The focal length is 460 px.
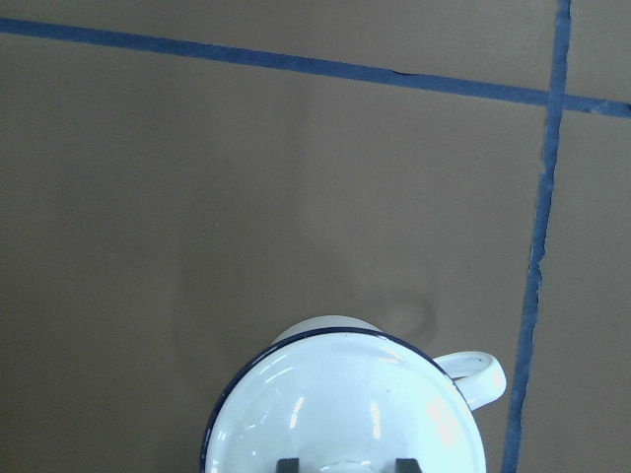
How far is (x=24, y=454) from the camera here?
10.76 inches

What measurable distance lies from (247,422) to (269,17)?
0.238m

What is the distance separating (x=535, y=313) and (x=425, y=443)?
148mm

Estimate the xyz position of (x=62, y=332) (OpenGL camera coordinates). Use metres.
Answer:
(-0.153, -0.057, -0.277)

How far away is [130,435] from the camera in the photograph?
0.275m

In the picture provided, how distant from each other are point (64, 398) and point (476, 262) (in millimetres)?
263

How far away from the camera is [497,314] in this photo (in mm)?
278

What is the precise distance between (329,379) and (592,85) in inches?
9.83

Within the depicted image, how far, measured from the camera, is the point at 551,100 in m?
0.284

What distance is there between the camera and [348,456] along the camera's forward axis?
16.2cm

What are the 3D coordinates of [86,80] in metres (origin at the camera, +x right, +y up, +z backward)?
(-0.143, 0.099, -0.286)

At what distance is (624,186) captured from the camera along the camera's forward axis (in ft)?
0.921

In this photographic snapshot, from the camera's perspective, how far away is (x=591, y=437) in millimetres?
276

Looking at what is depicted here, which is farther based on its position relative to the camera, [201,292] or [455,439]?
[201,292]

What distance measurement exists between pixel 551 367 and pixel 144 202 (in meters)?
0.268

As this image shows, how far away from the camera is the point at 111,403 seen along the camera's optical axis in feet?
0.904

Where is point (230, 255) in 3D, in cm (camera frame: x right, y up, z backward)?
(-5.2, -1.1, -28.0)

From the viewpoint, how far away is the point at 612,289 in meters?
0.279

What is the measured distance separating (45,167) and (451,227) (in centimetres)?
25.3

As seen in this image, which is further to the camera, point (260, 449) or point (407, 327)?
point (407, 327)
